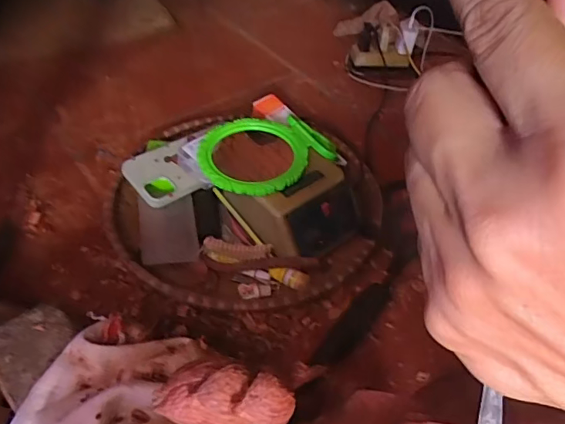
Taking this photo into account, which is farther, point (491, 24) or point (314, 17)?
point (314, 17)

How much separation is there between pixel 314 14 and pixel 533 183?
39.56 inches

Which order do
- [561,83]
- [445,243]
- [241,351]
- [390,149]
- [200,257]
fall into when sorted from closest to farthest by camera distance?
[561,83]
[445,243]
[241,351]
[200,257]
[390,149]

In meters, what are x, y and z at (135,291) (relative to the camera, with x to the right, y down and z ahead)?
(-0.159, 0.086, 0.543)

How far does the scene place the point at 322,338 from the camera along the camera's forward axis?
0.53 metres

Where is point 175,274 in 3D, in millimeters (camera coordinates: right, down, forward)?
(-119, 70, 555)

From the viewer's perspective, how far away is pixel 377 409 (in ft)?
0.60

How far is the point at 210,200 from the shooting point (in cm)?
61.0

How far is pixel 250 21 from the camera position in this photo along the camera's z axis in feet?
3.22

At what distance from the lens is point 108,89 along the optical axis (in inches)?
31.04

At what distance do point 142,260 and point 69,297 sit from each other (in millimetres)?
85

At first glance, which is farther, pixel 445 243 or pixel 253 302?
pixel 253 302

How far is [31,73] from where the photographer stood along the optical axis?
77.3 centimetres

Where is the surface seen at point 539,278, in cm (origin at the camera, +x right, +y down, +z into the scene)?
(5.3, 1.4, 10.4)

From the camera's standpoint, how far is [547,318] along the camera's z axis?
108 mm

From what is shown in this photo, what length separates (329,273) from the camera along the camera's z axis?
587mm

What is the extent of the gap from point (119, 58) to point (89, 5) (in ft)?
0.63

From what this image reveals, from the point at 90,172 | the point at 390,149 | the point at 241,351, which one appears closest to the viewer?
the point at 241,351

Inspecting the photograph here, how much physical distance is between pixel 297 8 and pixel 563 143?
1.03 metres

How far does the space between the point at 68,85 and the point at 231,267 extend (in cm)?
44.1

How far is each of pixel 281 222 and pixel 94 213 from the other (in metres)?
0.24

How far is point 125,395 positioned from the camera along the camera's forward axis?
0.30m
